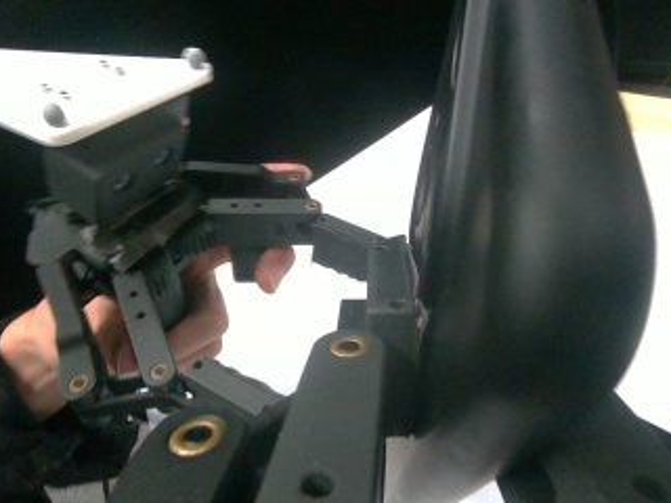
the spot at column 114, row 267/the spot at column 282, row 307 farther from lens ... spot at column 282, row 307
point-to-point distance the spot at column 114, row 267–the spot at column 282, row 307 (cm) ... 25.8
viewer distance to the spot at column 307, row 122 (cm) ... 118.9
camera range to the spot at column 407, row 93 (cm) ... 132.8
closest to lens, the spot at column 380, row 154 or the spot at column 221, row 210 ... spot at column 221, row 210
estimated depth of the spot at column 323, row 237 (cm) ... 19.2
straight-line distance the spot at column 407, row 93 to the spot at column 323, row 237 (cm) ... 124.5
